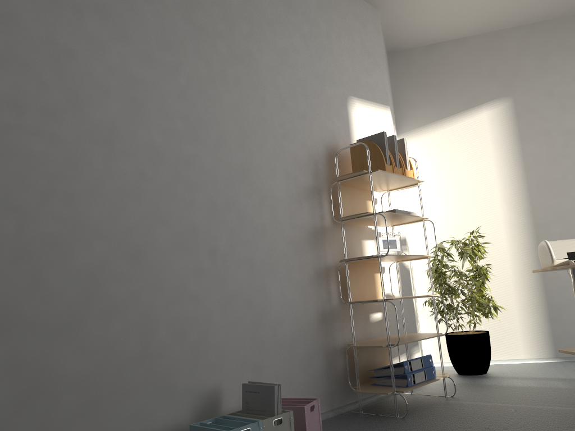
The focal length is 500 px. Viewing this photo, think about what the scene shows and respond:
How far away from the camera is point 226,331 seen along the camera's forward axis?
2.42 m

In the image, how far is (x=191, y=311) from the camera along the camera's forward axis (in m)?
2.29

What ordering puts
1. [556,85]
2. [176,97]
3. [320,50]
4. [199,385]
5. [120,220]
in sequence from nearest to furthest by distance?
[120,220], [199,385], [176,97], [320,50], [556,85]

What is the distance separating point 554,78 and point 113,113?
3.95 metres

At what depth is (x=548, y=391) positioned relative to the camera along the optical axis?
301 centimetres

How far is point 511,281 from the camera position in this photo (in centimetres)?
430

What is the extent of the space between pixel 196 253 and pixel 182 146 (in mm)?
525

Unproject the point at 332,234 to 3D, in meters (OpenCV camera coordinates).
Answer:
(0.28, 0.12, 3.16)

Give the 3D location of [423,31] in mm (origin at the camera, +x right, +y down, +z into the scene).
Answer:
(1238, -1684, 4547)

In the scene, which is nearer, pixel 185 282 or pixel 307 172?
pixel 185 282

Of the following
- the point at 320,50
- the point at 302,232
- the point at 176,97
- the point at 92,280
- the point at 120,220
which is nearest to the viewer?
the point at 92,280

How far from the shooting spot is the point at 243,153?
2.71 meters

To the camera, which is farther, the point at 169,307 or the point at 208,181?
the point at 208,181

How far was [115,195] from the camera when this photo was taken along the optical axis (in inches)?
83.1

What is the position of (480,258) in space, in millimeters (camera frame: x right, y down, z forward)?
(1483, 329, 3818)

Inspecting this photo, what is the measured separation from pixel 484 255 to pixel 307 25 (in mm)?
2509

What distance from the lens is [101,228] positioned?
204 centimetres

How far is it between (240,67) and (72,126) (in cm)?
110

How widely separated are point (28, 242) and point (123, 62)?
0.92 meters

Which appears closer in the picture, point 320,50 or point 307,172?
point 307,172

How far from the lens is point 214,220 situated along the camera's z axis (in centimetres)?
248

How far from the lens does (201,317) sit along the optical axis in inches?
91.5

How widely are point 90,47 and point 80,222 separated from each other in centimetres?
77
